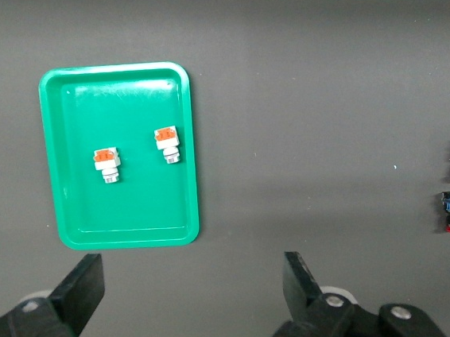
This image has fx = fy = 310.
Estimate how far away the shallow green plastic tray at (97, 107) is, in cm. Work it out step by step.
Physical size ~ 33.3 cm
Edges: (112, 65), (125, 247)
Apparent size = sqrt((125 - 112)**2 + (247 - 65)**2) = 182 px
Distance from the camera = focal length * physical size / apparent size = 310 * 33.3 / 182 = 56.7 cm
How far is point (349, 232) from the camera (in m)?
0.59
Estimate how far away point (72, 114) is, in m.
0.57
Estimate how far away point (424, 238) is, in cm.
59.3
